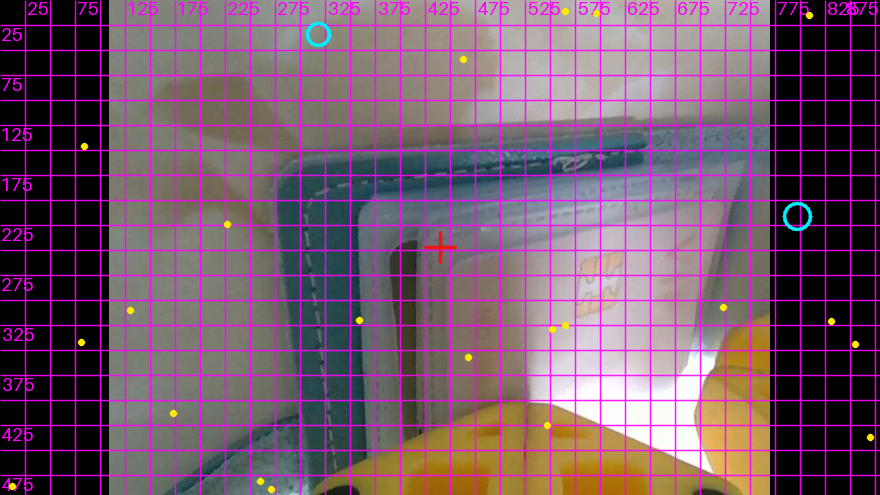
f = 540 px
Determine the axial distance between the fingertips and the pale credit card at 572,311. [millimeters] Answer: 6 millimeters.
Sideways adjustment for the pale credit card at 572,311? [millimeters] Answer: Right: 8 millimeters.
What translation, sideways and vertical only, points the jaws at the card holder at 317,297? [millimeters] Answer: Left: 28 millimeters, up: 33 millimeters.
